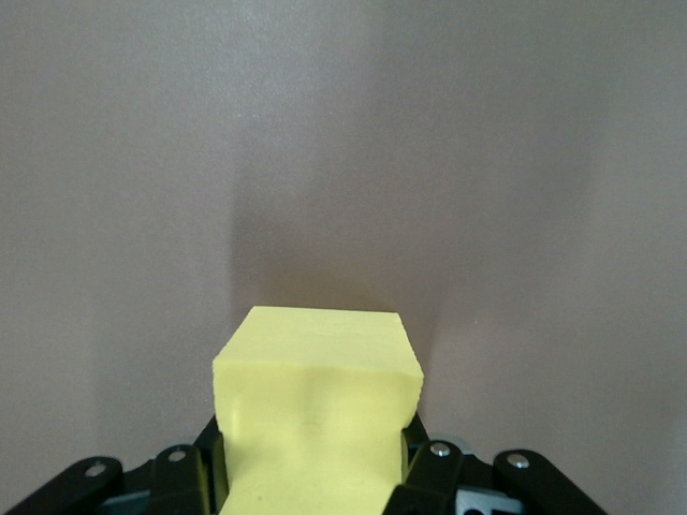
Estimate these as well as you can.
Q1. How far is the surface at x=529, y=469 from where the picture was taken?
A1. 10.2cm.

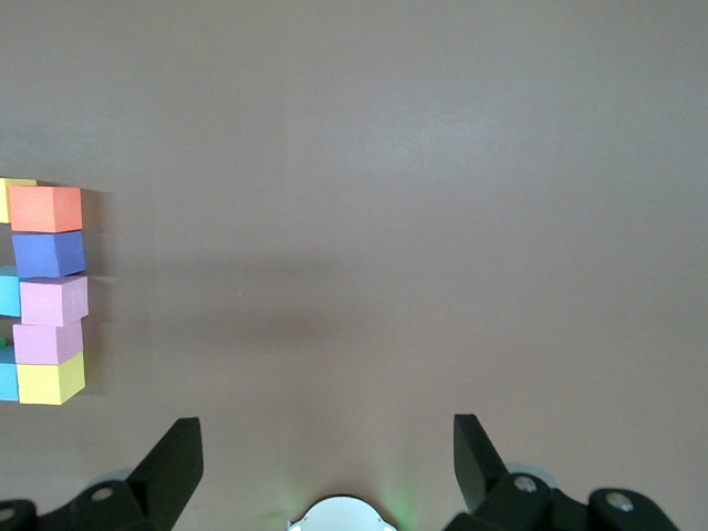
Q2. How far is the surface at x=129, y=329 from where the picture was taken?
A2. 67.6cm.

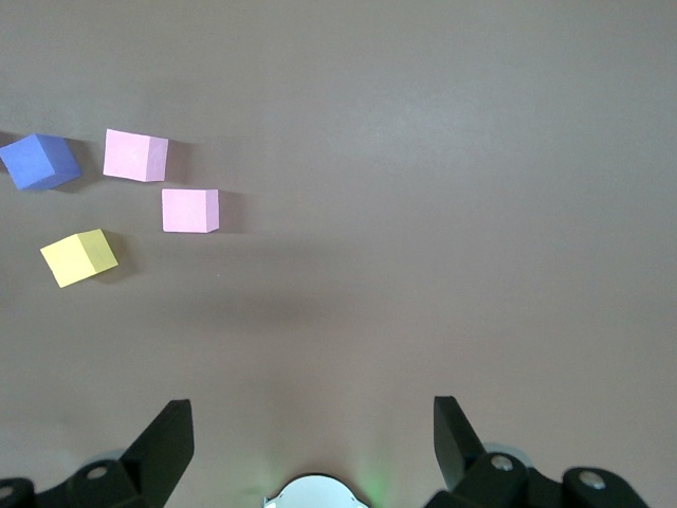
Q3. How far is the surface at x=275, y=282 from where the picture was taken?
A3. 64.9cm.

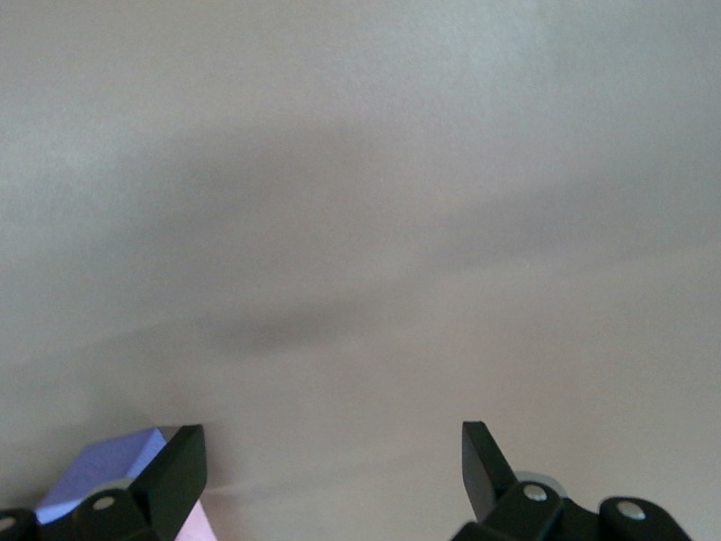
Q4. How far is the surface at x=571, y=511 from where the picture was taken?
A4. 10.2cm.

